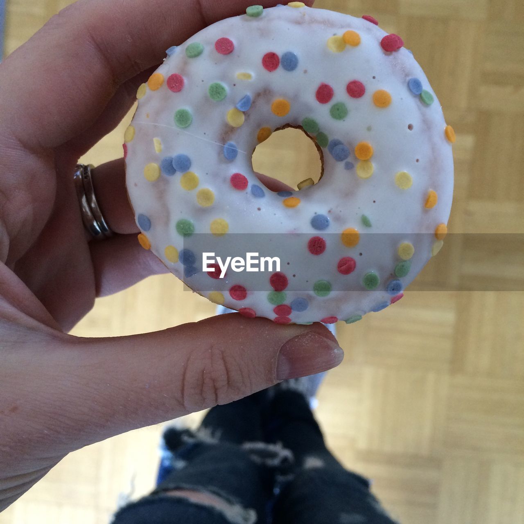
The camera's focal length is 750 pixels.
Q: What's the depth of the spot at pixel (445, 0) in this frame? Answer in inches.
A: 11.1
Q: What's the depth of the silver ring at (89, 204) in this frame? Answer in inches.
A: 8.4
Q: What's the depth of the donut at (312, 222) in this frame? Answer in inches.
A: 6.3
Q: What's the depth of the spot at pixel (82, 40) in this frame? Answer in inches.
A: 7.0
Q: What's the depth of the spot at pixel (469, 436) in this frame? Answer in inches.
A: 11.1
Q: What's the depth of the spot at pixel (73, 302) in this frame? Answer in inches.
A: 8.3
